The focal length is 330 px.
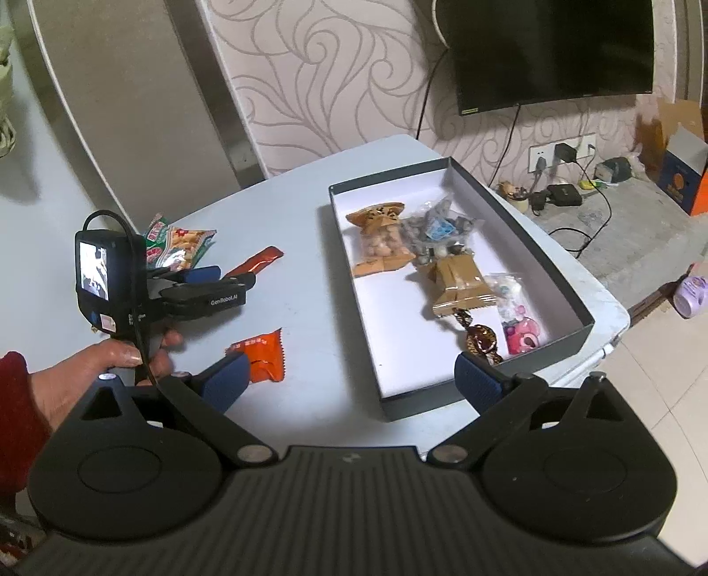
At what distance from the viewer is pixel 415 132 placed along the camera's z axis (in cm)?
75.2

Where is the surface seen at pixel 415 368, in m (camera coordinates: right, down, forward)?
(0.053, 0.078, 0.258)

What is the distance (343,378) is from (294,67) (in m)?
0.62

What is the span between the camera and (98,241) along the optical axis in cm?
19.9

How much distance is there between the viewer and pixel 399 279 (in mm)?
333

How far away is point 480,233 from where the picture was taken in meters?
0.35

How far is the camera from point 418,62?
63.7 cm

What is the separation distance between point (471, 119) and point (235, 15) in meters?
0.62

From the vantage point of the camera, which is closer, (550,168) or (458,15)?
(458,15)

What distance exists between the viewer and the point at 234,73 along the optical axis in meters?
0.57

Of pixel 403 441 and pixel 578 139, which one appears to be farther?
pixel 578 139

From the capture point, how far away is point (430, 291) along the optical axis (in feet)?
1.02

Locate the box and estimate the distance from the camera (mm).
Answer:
[486,232], 349 mm

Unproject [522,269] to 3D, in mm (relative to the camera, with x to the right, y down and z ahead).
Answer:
(168, -3, 291)

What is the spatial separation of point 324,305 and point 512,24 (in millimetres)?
734

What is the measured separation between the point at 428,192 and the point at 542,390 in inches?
15.62

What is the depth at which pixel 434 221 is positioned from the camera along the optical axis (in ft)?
1.13

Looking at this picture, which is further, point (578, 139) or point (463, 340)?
point (578, 139)
